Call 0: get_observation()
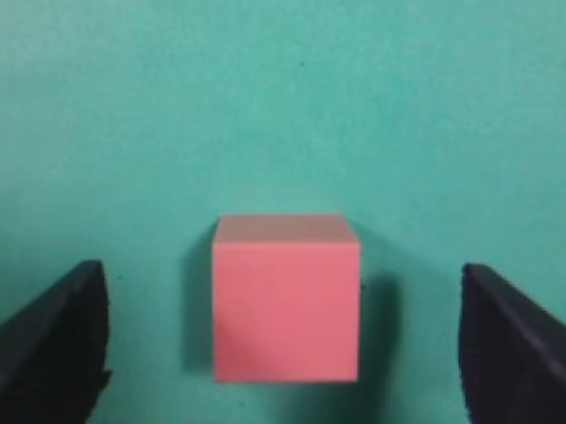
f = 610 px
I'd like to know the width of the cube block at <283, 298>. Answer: 0.034 meters.
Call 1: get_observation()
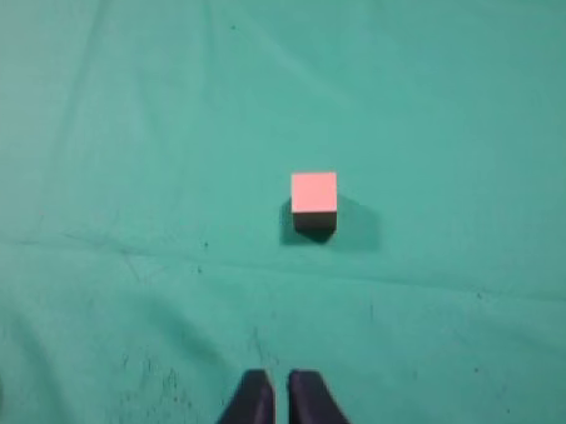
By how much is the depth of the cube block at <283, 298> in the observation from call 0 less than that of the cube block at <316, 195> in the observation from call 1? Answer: 0.282 meters.
